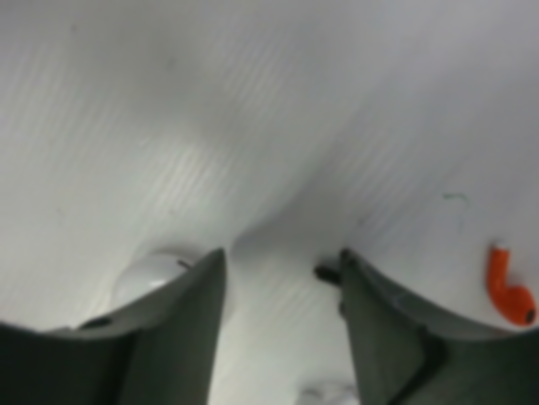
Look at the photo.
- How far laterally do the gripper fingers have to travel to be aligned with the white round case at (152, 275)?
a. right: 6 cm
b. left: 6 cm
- b
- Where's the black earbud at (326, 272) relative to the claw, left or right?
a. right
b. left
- a
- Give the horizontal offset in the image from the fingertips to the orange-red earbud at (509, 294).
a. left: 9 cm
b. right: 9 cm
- b
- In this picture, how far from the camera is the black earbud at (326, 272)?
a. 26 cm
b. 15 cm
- b
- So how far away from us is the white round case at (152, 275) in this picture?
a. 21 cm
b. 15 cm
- b
